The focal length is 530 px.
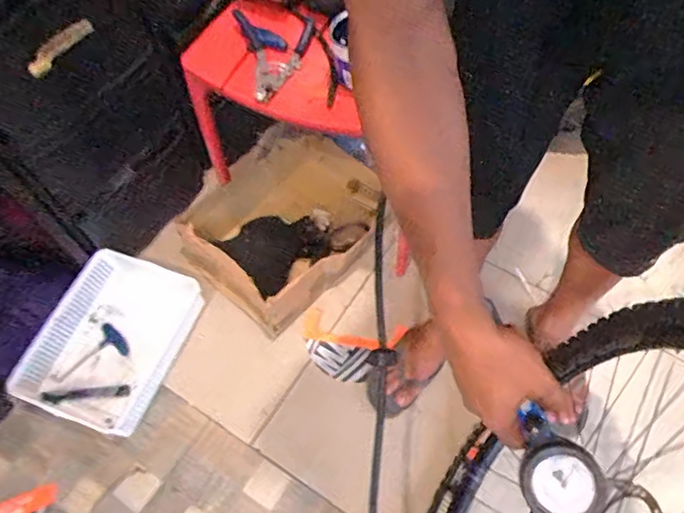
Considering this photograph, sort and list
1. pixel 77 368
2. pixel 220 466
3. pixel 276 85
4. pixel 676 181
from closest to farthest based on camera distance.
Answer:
1. pixel 676 181
2. pixel 276 85
3. pixel 220 466
4. pixel 77 368

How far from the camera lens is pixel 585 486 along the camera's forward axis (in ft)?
1.325

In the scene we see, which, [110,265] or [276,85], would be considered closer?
[276,85]

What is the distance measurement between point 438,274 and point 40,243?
2.739ft

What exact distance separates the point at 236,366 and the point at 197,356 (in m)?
0.082

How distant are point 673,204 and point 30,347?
3.710ft

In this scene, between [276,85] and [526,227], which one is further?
[526,227]

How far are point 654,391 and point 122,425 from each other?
0.899 m

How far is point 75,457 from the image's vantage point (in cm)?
102.3

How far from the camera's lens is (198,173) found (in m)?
1.306

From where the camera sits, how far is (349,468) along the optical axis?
3.267ft

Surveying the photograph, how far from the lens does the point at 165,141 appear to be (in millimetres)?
1146

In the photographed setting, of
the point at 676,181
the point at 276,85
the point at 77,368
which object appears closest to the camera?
the point at 676,181

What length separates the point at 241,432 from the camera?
3.378 ft

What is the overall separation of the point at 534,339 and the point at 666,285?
0.396 meters

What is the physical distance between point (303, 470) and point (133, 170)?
0.681 meters

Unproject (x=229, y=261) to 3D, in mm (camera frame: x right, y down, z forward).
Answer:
(-240, 10, 1145)

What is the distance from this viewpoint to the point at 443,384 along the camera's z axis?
1.035m

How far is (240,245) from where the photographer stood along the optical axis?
119.9cm

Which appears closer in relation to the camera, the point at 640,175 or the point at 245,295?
the point at 640,175

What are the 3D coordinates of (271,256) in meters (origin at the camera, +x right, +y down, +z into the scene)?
(-0.158, 0.001, 1.205)

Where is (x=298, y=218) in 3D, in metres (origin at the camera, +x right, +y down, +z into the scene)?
(-0.101, -0.088, 1.239)

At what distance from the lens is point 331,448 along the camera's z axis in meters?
1.012
